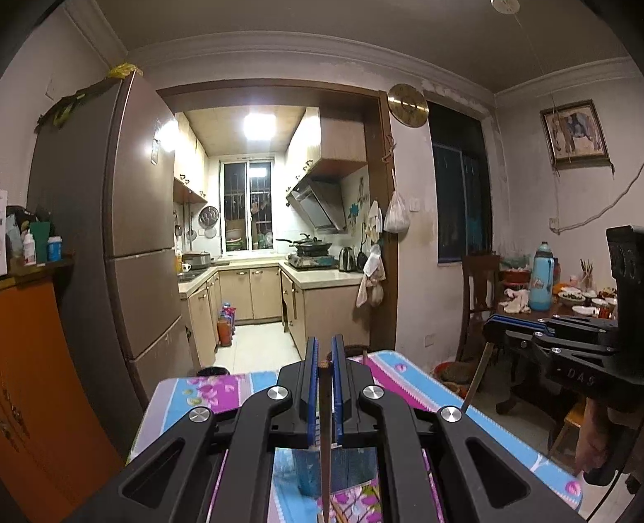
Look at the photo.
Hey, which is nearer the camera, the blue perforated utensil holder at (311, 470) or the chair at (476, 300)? The blue perforated utensil holder.
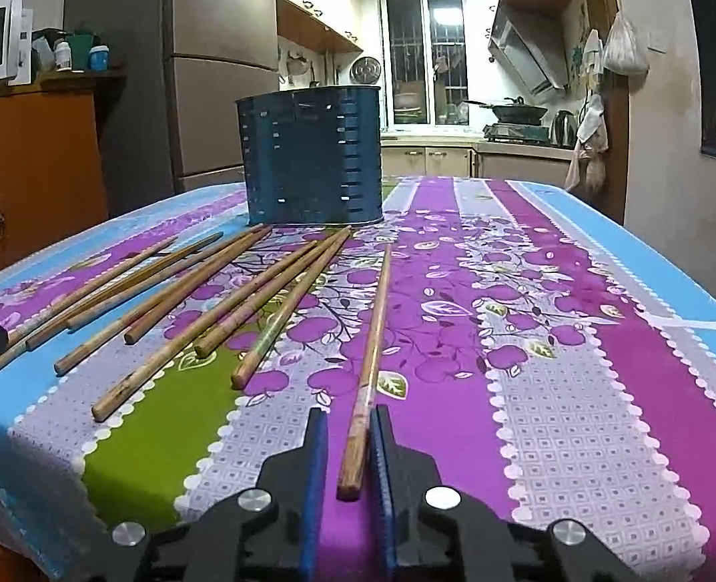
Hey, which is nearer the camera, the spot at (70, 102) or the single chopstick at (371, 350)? The single chopstick at (371, 350).
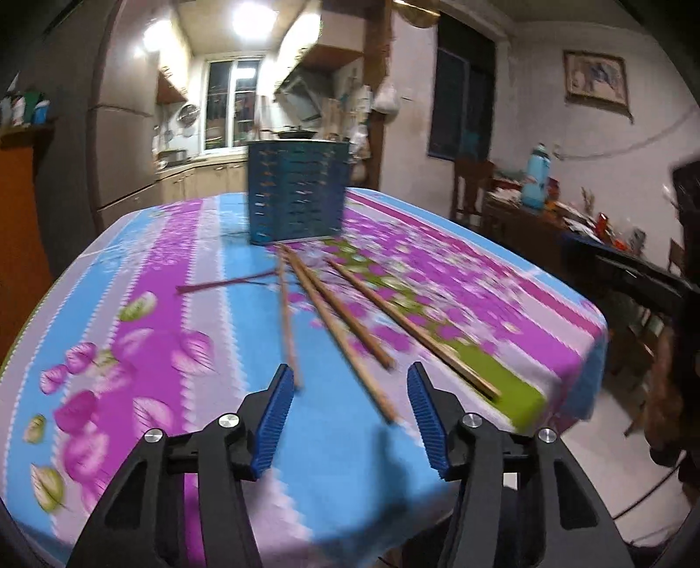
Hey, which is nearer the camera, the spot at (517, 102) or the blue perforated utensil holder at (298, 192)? The blue perforated utensil holder at (298, 192).
